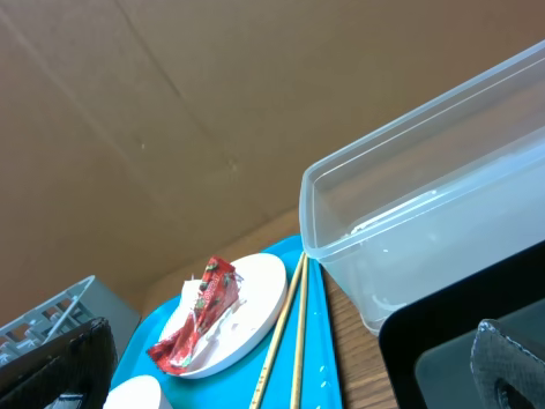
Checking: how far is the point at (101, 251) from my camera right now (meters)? About 0.71 m.
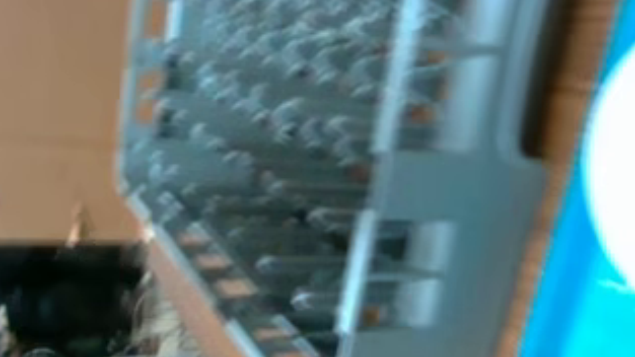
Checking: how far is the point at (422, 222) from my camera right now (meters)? About 0.33 m.
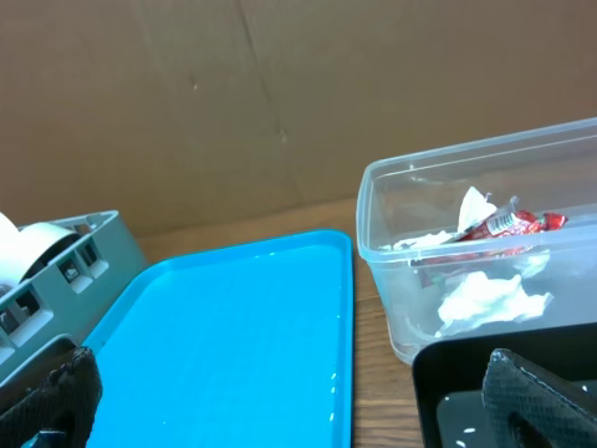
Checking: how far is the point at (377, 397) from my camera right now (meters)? About 0.30 m.
